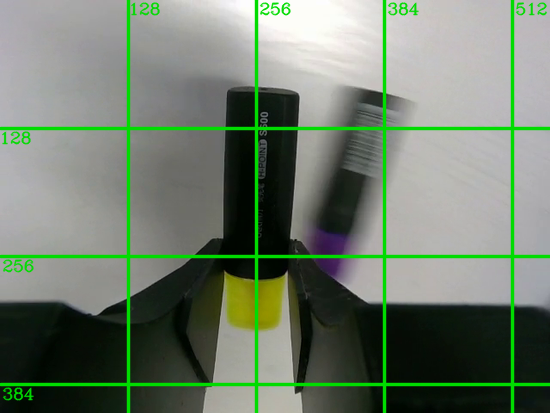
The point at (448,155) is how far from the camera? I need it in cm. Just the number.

19.7

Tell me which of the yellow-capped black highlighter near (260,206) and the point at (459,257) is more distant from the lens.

point at (459,257)

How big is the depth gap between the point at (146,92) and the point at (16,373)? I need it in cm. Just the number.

12.5

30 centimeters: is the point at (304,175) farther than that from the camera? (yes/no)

No

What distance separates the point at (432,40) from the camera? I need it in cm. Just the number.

16.5

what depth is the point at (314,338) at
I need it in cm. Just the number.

5.7

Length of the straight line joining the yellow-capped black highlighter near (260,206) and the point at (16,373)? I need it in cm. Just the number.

9.7

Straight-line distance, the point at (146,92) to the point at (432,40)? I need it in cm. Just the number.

14.1

